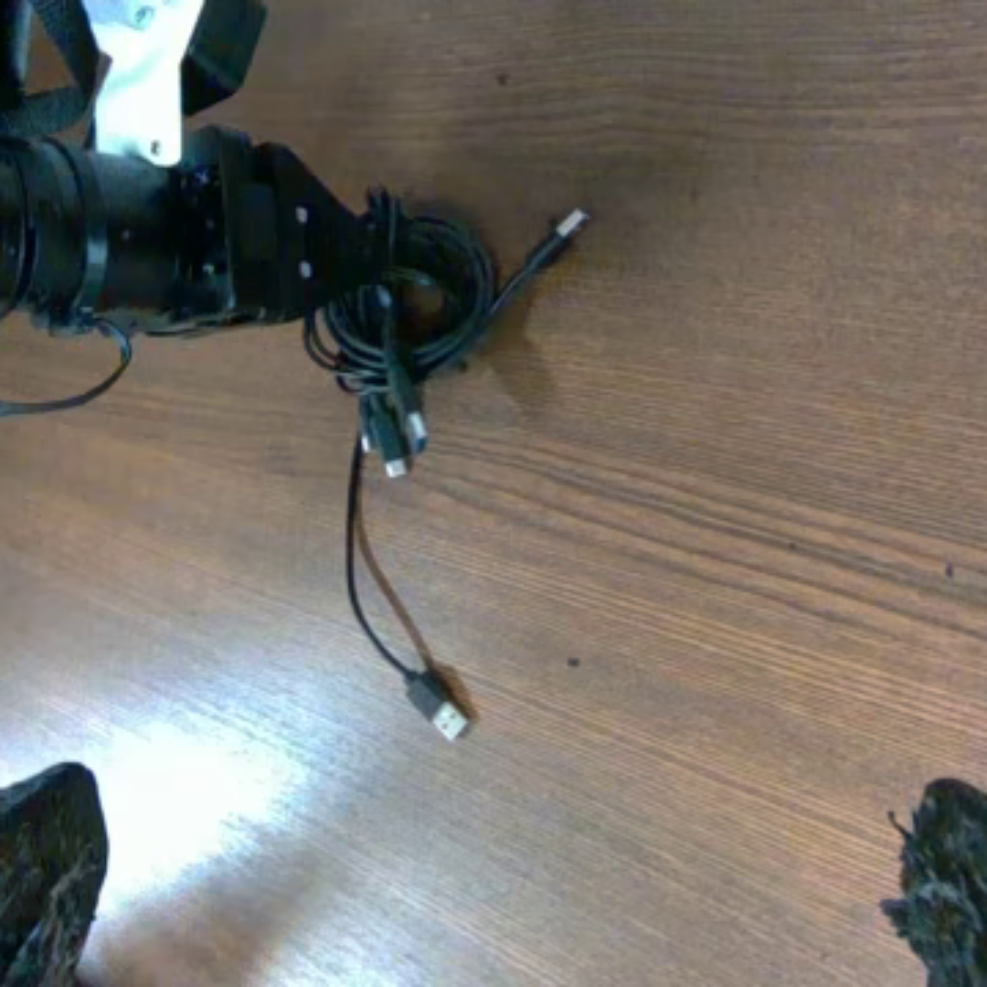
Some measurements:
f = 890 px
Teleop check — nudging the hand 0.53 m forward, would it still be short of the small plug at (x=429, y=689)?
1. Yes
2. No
2. No
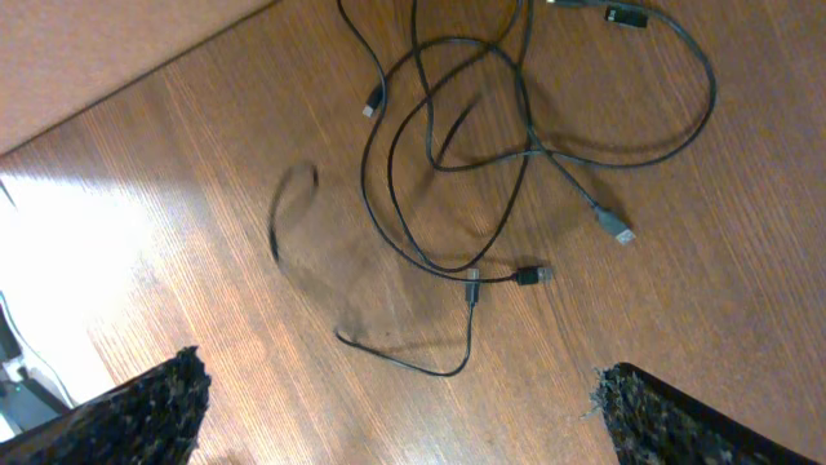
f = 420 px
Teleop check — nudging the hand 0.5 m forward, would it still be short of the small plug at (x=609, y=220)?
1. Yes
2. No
2. No
